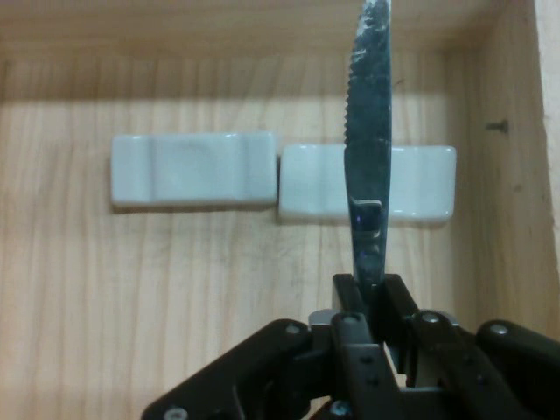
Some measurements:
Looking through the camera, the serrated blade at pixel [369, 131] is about 6.6 in away.
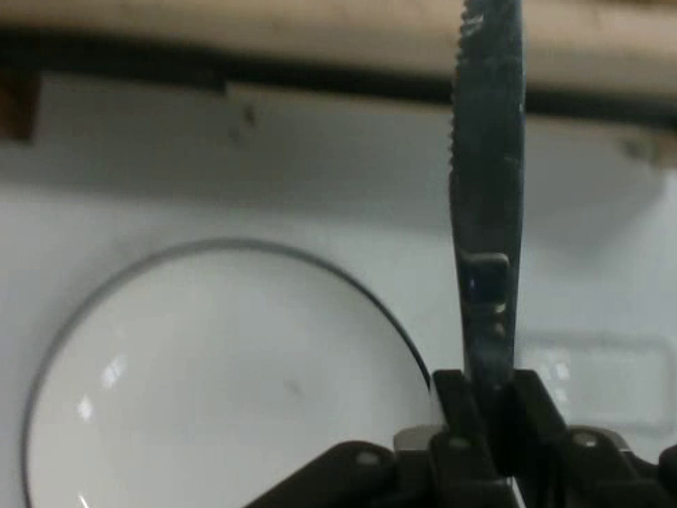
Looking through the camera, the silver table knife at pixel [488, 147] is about 6.5 in away.
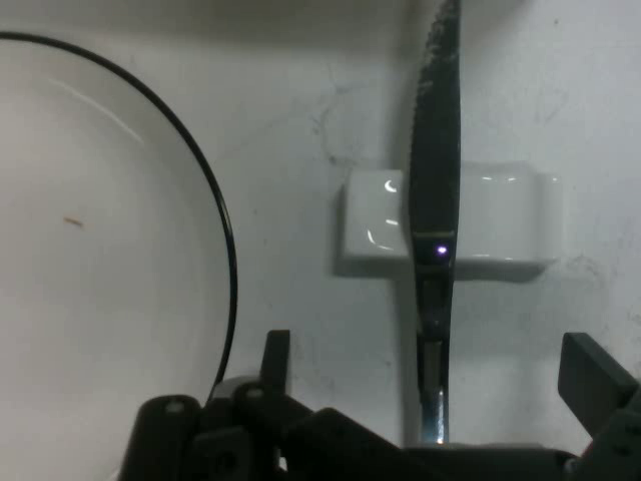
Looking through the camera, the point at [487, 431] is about 8.1 in away.
